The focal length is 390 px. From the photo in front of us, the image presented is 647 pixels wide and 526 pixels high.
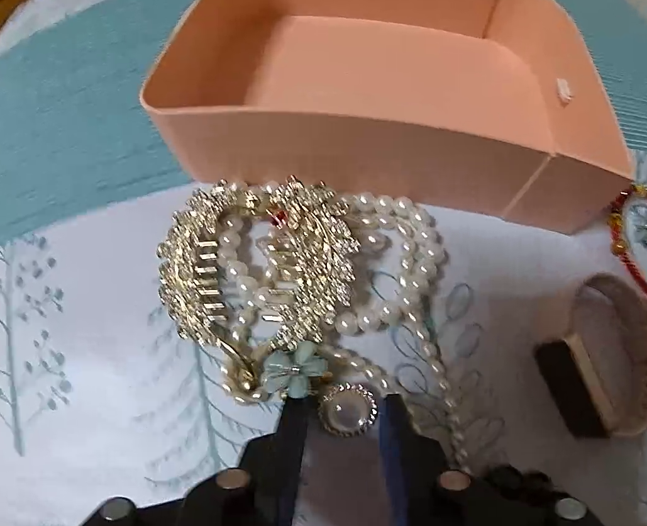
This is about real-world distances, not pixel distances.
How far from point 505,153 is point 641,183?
125mm

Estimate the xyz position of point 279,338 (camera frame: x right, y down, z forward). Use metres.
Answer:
(-0.015, 0.026, 0.132)

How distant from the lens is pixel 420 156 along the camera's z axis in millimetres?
122

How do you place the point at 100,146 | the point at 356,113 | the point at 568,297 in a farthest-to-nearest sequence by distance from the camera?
the point at 100,146 > the point at 568,297 > the point at 356,113

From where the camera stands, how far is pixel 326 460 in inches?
4.63

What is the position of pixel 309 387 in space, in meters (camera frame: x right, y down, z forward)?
(-0.005, 0.041, 0.124)

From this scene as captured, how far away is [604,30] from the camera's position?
8.38 inches

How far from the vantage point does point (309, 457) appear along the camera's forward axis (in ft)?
0.388

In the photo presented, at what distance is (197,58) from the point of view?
150 mm

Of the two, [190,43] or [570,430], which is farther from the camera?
[190,43]

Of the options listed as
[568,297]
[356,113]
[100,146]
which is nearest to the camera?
[356,113]

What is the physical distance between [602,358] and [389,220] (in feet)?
0.347

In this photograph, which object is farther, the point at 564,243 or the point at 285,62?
the point at 285,62

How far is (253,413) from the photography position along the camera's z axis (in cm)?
12.4

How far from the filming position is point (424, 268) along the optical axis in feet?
0.456

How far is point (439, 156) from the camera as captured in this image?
121mm

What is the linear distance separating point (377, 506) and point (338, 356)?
55 millimetres

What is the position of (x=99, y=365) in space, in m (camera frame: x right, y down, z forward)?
(-0.089, 0.038, 0.131)

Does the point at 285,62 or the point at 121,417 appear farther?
the point at 285,62

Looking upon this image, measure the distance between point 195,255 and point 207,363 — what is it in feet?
0.132

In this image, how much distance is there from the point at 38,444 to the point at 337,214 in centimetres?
16.0

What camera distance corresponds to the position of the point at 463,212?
148mm
